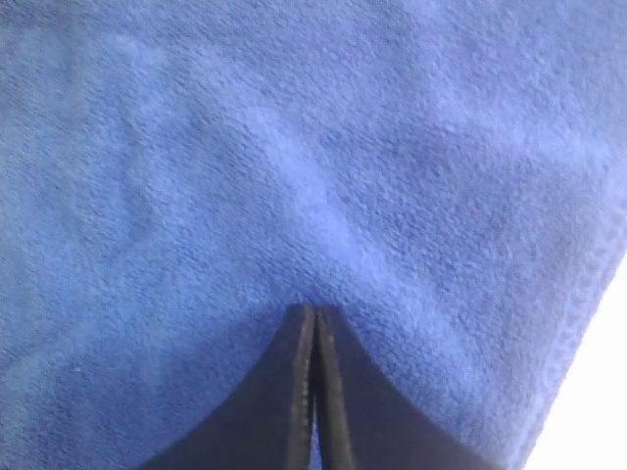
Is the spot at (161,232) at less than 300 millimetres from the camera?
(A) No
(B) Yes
B
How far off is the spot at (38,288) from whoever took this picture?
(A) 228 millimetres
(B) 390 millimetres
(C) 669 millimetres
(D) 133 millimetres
D
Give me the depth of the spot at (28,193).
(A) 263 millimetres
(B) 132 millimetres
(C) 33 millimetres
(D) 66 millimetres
B
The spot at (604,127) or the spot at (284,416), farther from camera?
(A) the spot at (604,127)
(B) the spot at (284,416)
A
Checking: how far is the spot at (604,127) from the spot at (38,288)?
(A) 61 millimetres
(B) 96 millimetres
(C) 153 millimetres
C
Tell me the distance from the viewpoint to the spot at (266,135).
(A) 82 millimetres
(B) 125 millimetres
B
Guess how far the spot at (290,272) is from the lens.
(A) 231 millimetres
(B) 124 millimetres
B
